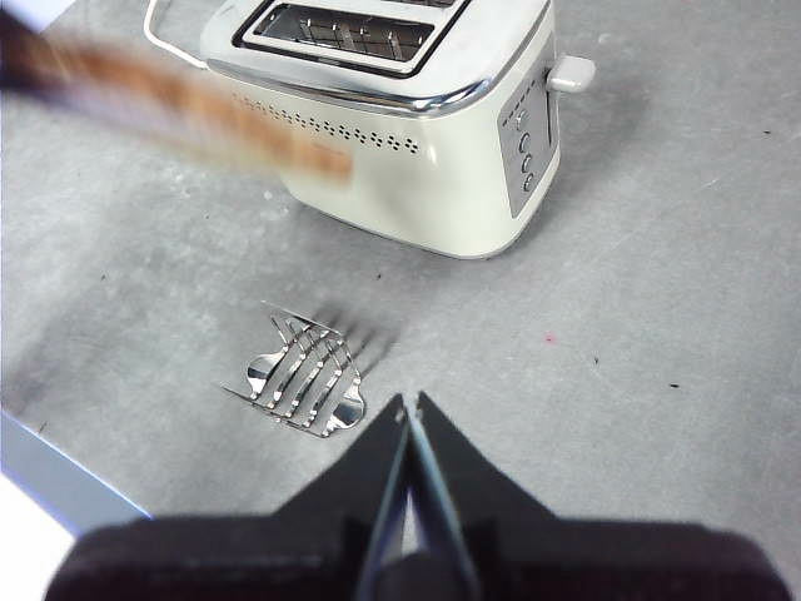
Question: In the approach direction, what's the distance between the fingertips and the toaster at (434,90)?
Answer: 24.4 cm

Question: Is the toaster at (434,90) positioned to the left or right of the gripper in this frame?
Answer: Right

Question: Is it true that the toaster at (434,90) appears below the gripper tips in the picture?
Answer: No

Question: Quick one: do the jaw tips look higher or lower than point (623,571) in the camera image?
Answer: Higher

